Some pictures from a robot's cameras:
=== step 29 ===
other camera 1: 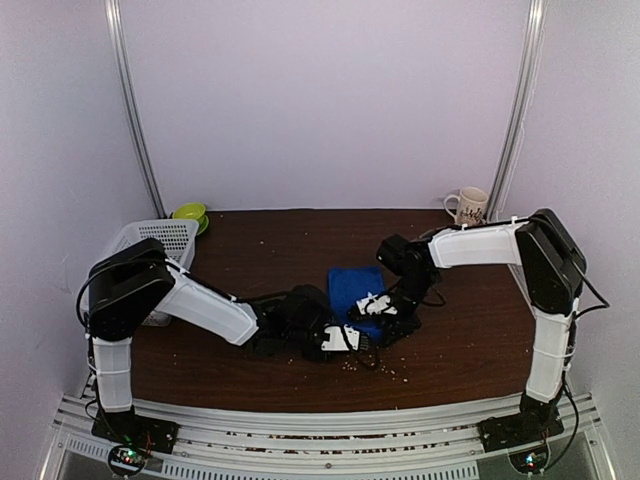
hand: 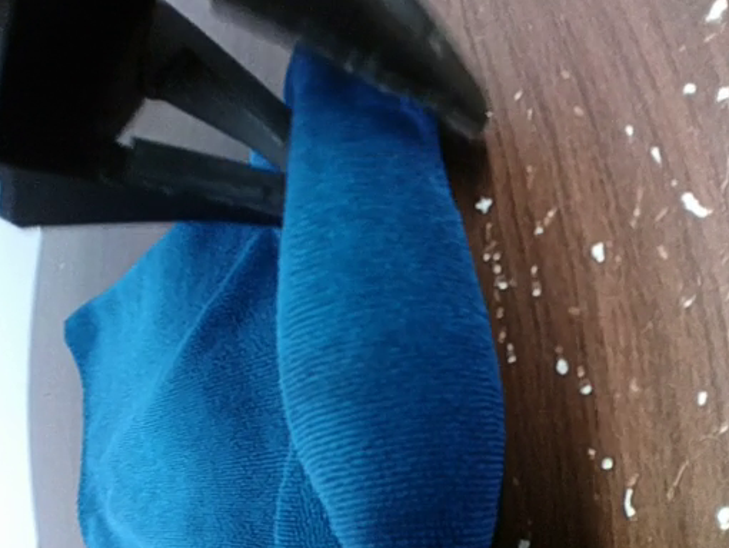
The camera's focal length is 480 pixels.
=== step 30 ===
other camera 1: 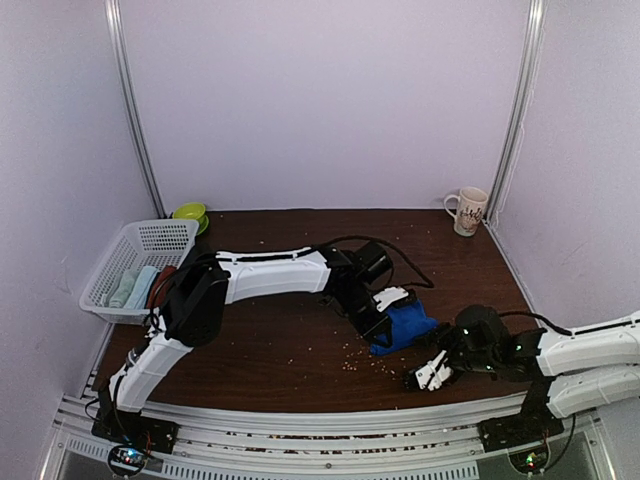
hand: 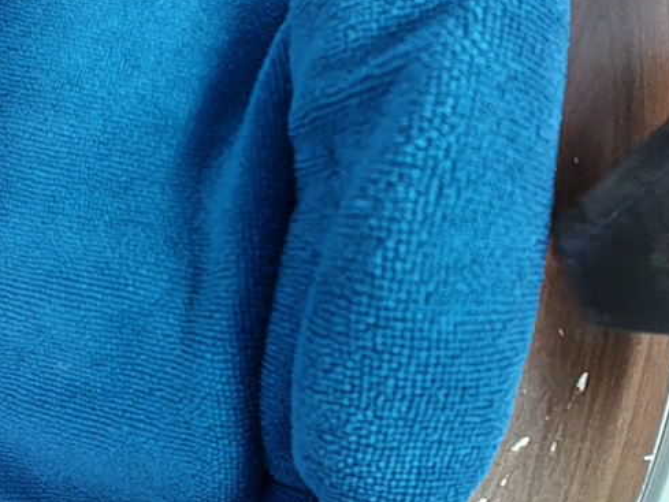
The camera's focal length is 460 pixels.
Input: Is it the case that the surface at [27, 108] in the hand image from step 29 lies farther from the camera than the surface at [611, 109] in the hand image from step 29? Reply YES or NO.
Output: NO
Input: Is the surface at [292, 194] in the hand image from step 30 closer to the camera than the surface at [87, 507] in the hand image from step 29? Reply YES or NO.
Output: YES
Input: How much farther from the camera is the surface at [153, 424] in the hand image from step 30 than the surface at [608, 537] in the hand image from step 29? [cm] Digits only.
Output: 2.2
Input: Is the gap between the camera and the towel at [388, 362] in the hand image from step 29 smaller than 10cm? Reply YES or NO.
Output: YES
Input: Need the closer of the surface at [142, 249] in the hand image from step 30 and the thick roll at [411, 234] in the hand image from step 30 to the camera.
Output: thick roll at [411, 234] in the hand image from step 30
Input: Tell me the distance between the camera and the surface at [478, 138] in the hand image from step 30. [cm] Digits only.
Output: 6.3
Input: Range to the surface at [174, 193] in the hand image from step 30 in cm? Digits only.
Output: 10.0
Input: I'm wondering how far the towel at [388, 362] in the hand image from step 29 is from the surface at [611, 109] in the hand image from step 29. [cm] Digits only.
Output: 7.0
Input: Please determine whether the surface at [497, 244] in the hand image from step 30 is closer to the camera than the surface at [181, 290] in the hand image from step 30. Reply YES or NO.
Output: YES
